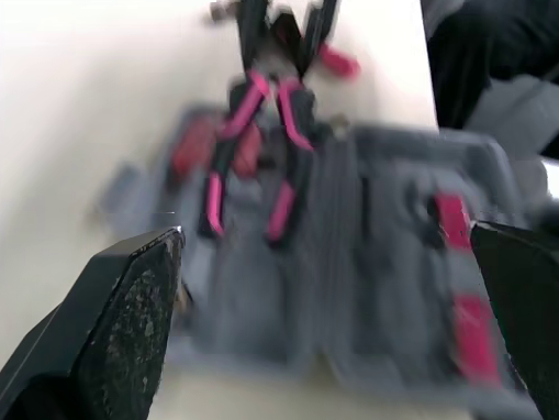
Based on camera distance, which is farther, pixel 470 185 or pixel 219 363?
pixel 470 185

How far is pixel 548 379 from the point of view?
0.242ft

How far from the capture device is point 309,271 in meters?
0.25

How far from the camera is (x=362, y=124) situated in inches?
13.09

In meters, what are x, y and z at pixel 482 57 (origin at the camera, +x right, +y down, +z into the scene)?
(0.414, -0.310, 0.857)

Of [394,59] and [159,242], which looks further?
[394,59]

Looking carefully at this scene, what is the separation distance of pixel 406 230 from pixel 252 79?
145 mm

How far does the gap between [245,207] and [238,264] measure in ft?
0.14

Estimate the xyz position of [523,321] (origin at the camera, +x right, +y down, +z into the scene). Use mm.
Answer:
(46, 21, 81)

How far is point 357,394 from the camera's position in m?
0.22

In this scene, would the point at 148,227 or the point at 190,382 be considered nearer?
the point at 190,382

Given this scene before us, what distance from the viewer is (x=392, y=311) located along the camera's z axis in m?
0.24

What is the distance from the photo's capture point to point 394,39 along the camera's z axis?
0.45 metres

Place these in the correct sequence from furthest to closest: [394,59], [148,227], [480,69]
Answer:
[480,69]
[394,59]
[148,227]

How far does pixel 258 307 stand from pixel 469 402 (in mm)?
115

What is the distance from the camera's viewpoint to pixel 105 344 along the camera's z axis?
63 mm

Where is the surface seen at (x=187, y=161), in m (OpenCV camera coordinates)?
(-0.063, -0.034, 0.297)

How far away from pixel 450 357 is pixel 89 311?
0.20 m

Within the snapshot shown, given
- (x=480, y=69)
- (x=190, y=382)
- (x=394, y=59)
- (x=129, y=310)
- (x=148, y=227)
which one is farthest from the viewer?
(x=480, y=69)

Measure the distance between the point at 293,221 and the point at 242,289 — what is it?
0.05 m

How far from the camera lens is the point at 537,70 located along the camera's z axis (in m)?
0.89

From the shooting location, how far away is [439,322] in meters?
0.23
